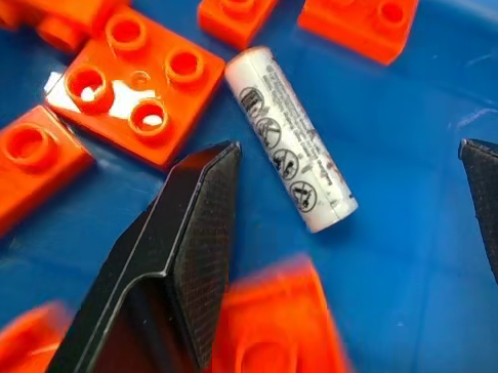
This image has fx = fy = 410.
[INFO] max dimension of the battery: 5.0 cm
